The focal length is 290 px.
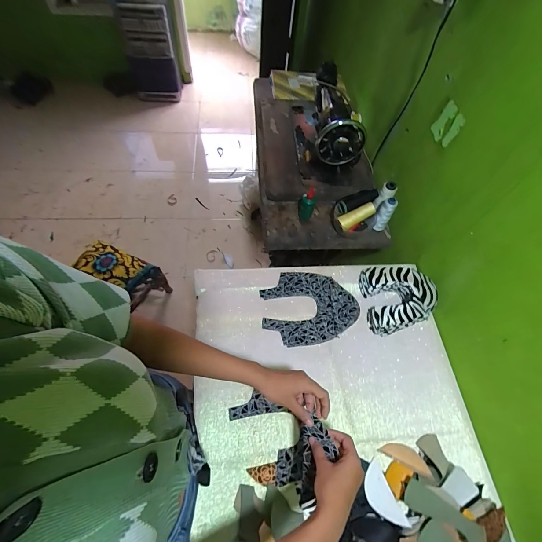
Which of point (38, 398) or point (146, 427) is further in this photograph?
point (146, 427)

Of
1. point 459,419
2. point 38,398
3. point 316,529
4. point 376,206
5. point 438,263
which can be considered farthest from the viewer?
point 376,206

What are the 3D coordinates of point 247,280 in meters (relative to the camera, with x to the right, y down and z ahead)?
(-0.061, 0.026, 0.768)

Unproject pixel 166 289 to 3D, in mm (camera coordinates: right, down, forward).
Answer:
(-542, 94, 1512)

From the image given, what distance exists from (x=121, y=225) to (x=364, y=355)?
4.991 ft

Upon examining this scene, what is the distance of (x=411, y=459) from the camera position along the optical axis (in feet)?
1.950

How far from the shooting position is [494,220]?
1.884 feet

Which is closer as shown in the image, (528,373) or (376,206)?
(528,373)

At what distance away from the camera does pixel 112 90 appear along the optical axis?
2.026 metres

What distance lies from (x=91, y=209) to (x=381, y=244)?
1629mm

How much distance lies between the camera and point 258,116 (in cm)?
114.9

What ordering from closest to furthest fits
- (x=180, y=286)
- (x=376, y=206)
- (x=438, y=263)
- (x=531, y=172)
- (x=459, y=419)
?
(x=531, y=172) < (x=459, y=419) < (x=438, y=263) < (x=376, y=206) < (x=180, y=286)

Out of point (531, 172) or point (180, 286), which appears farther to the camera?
point (180, 286)

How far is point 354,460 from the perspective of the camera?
0.433m

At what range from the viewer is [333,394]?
65.5 cm

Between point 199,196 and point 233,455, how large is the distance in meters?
1.609

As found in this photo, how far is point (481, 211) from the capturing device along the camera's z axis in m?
0.609

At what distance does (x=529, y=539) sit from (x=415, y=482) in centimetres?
19.0

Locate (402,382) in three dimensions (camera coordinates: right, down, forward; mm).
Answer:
(307, 259, 683)

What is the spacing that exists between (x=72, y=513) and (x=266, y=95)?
4.618ft

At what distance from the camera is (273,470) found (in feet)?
1.883

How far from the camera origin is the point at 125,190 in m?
1.798

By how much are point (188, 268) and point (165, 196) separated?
20.43 inches
